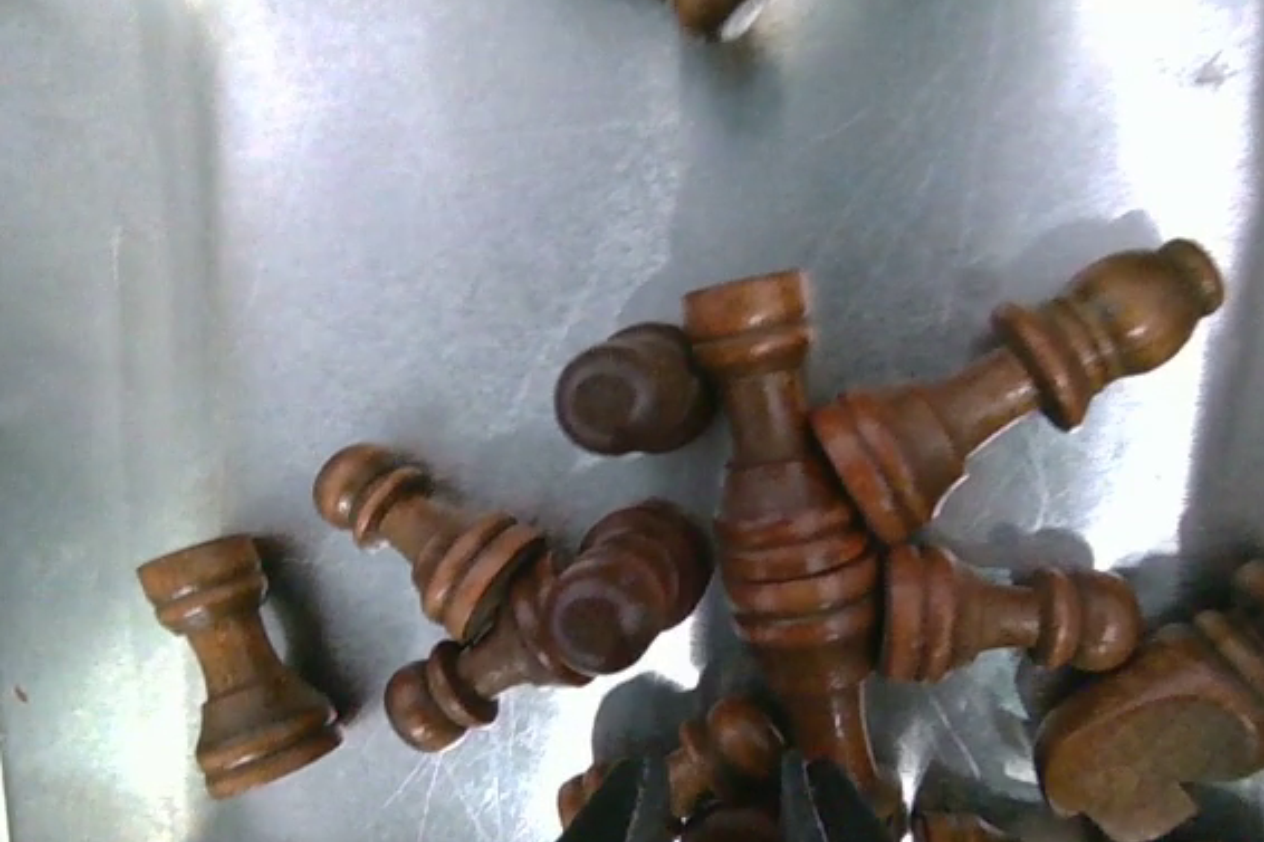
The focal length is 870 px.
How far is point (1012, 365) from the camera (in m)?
0.091
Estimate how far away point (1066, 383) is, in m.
0.088
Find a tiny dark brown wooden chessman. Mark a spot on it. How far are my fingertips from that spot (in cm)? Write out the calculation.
Where the fingertips would meet: at (724, 810), depth ≈ 9.5 cm
Tiny dark brown wooden chessman: at (271, 724), depth ≈ 10.7 cm
Ahead = object depth - fingertip depth = 10.7 - 9.5 = 1.2 cm
Right of the fingertips ≈ -5.6 cm
Down from the fingertips ≈ -0.6 cm
Distance = √(ahead² + right² + down²) = √(1.2² + (-5.6)² + (-0.6)²) = 5.8 cm
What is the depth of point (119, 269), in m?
0.115
